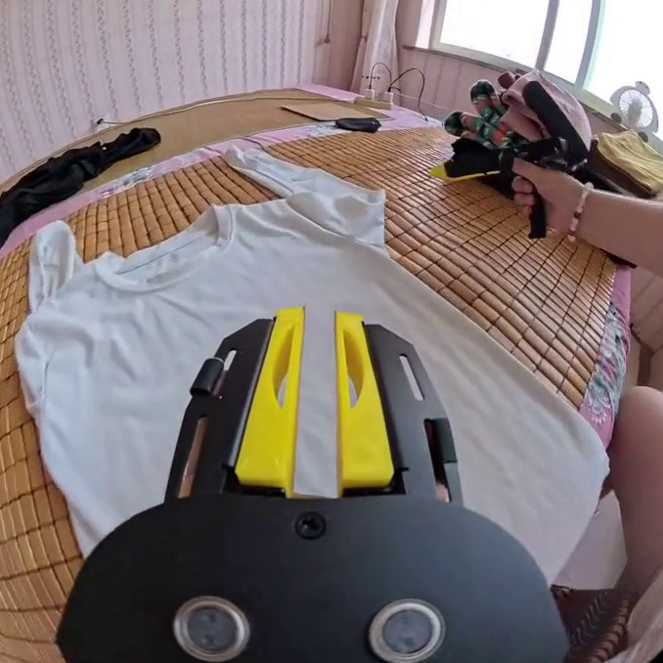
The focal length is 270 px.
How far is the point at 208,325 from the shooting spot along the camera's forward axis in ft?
0.941

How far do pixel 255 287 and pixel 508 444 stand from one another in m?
0.331

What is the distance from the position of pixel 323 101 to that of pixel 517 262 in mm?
1237

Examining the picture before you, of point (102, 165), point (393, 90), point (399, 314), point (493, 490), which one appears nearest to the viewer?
point (493, 490)

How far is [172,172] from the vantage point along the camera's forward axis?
1.713ft

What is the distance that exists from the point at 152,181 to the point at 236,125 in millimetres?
454

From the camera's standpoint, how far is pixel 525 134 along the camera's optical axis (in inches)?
17.41

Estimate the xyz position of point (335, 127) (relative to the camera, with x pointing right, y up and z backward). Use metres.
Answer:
(0.020, 0.682, -0.769)

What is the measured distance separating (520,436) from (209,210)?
0.515 metres

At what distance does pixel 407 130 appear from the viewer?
0.824 metres

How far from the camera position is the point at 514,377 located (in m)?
0.275

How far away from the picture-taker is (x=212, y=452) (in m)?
0.065

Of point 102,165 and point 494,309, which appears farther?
point 102,165

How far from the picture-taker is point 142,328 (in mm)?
272

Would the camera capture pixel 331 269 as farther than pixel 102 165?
No

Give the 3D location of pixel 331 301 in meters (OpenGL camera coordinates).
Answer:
(0.001, 0.035, -0.320)

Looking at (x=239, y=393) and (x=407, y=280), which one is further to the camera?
(x=407, y=280)

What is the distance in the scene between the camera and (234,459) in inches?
2.56

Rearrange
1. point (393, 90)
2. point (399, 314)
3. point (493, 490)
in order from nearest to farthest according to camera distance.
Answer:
point (493, 490) < point (399, 314) < point (393, 90)

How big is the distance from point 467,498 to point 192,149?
0.942 m

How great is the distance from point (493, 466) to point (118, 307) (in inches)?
17.67

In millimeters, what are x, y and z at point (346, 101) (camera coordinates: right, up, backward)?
(85, 1129, -1064)

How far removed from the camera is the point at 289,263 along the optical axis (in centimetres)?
35.6
